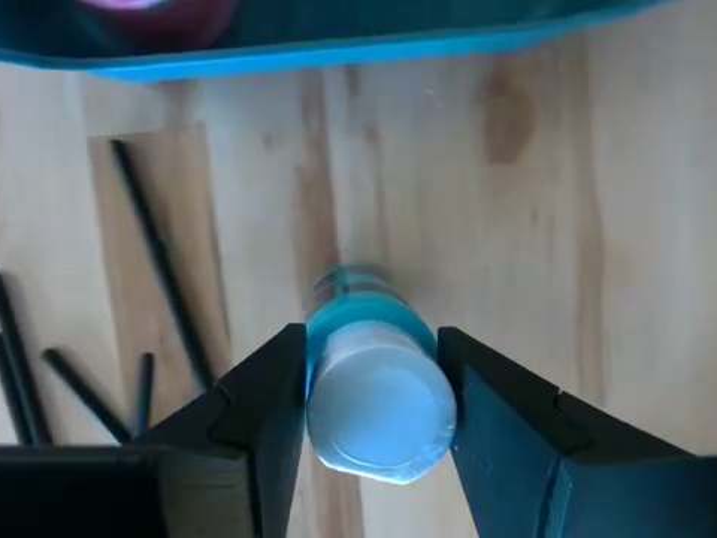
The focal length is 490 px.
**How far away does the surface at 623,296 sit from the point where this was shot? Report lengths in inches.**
7.3 in

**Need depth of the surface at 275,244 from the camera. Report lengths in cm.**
17.7 cm

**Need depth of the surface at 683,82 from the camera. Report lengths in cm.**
17.8 cm

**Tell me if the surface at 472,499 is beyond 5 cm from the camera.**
Yes

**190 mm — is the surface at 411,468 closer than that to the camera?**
Yes

